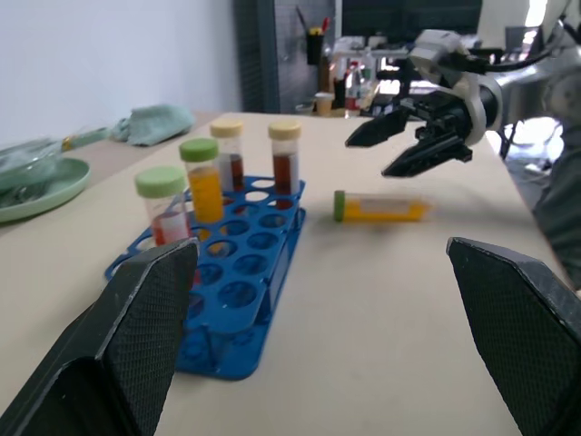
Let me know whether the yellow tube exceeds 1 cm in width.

yes

